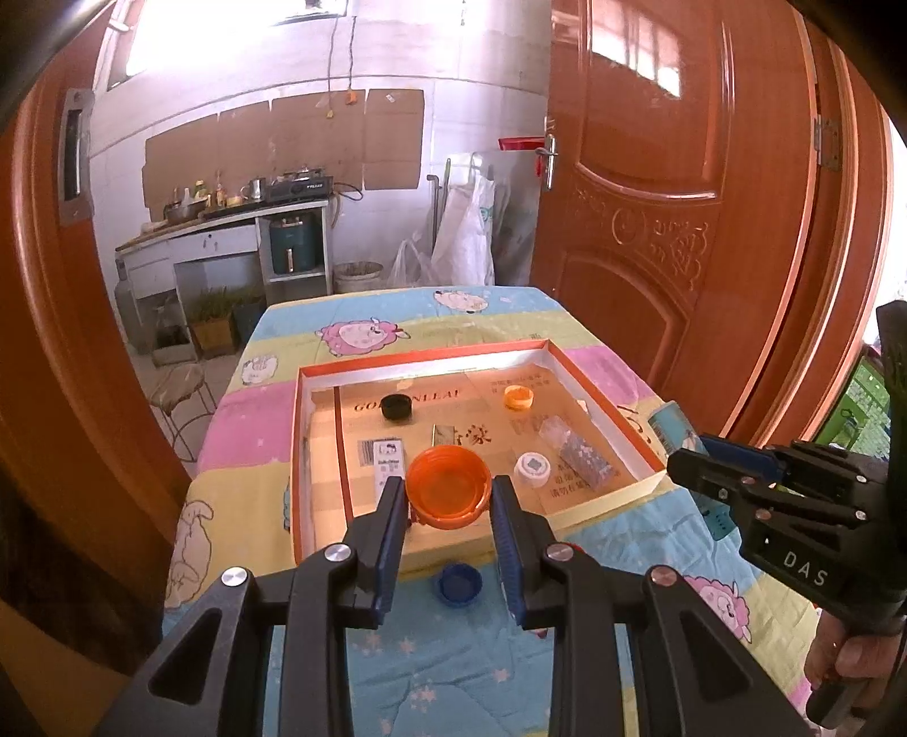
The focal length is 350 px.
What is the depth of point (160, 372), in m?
1.461
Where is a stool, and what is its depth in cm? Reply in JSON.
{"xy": [182, 392], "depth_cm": 94.0}
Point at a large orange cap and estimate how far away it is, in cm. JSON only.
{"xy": [448, 487], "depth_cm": 12.1}
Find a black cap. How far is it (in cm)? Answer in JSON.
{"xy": [394, 406], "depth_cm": 33.0}
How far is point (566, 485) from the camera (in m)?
0.281
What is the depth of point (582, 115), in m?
0.668
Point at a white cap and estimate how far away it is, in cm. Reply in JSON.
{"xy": [534, 467], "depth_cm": 27.9}
